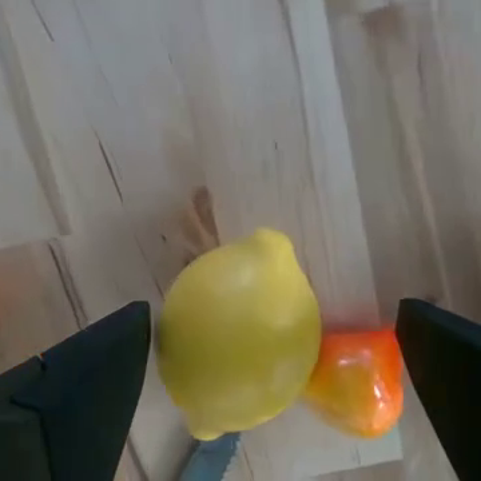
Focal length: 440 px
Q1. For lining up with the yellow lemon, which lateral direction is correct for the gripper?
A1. left

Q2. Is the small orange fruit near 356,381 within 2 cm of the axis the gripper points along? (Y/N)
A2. N

